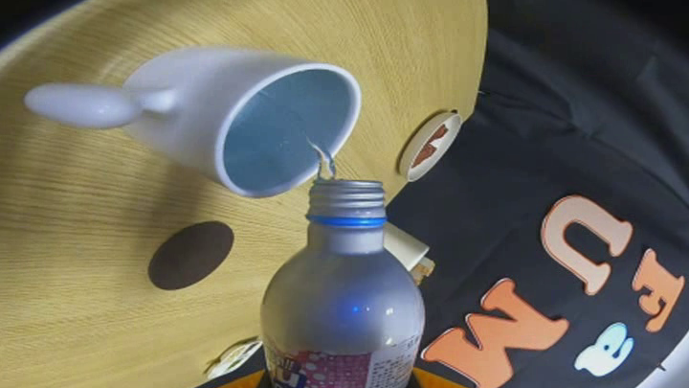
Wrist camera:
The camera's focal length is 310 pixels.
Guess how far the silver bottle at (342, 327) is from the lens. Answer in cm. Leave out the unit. 9.1
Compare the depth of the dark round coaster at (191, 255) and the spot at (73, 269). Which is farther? dark round coaster at (191, 255)
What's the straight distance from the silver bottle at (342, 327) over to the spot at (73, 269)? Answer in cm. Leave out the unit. 20.9
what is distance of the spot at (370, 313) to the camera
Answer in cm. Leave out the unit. 9.4
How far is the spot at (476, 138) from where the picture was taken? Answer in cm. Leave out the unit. 85.4
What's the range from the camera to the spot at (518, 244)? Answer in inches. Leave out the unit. 29.0
